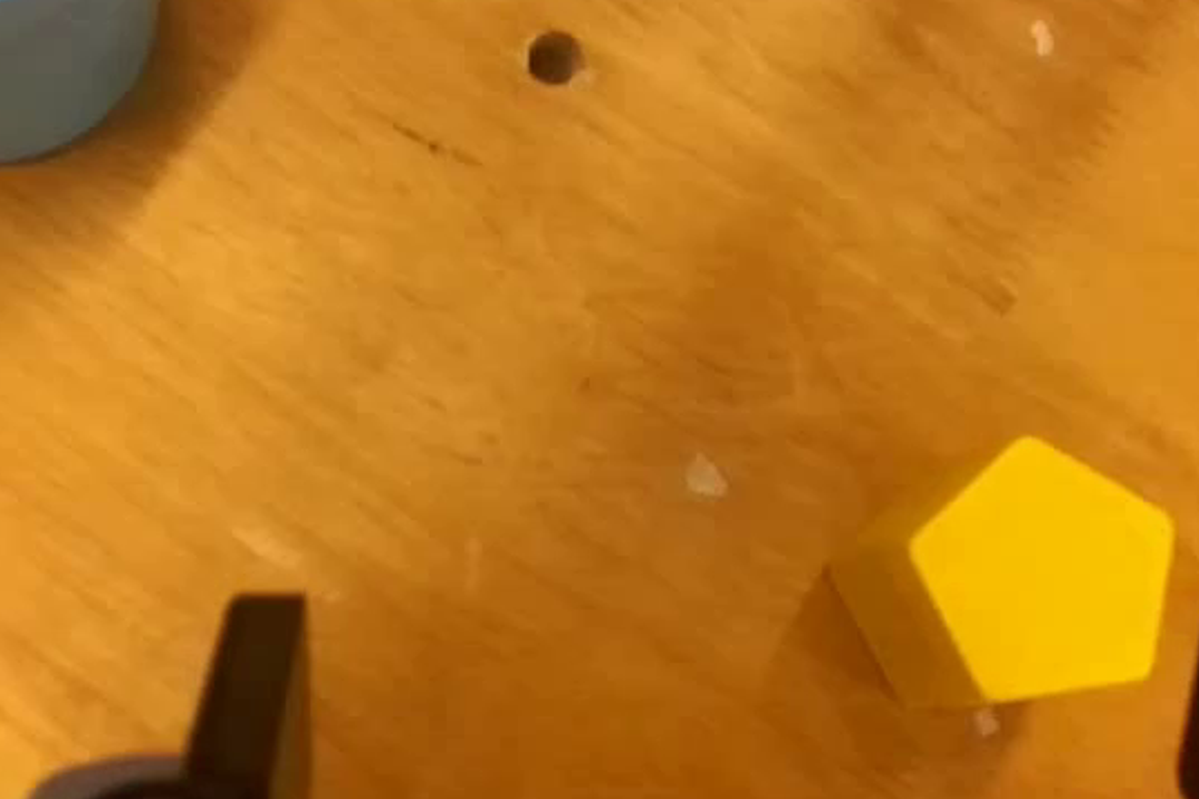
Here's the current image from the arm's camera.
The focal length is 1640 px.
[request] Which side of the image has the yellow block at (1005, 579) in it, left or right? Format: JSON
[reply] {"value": "right"}
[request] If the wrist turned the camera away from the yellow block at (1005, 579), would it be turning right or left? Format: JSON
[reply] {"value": "left"}
